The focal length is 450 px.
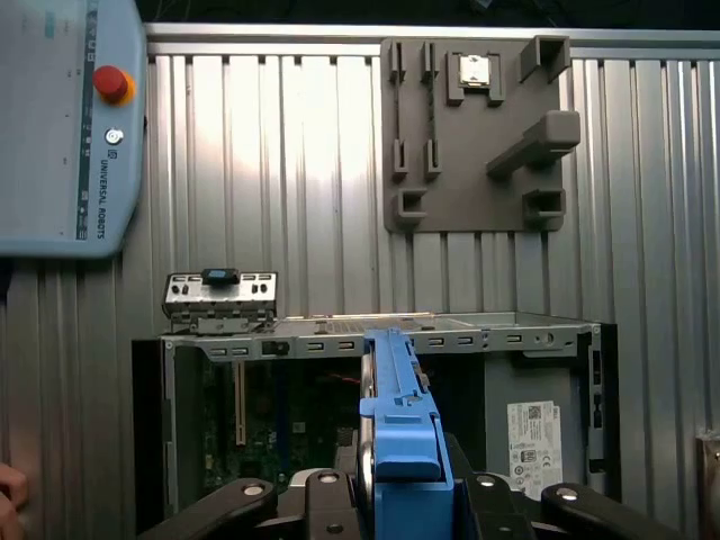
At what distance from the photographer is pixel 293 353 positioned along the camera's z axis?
0.32 m

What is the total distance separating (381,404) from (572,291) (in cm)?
44.8

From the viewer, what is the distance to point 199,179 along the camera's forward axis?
19.17 inches

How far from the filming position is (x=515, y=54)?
1.658 feet

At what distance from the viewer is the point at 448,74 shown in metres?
0.49

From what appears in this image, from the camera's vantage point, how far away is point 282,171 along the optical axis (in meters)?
0.50

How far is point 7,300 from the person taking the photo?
46.8 cm

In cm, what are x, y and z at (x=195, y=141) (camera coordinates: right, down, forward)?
(-18.2, -14.8, 48.8)

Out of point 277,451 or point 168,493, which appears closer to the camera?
point 168,493

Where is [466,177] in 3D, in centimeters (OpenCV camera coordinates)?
(12.0, -11.1, 50.2)

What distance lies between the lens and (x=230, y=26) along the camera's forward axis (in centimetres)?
49.1

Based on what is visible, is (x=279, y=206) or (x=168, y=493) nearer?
(x=168, y=493)

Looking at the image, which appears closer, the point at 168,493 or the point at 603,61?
the point at 168,493

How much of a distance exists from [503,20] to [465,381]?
4.314ft

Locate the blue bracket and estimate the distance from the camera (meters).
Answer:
(399,444), 0.114 meters

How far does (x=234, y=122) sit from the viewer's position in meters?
0.49

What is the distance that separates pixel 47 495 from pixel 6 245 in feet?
0.87

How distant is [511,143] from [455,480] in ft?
1.53
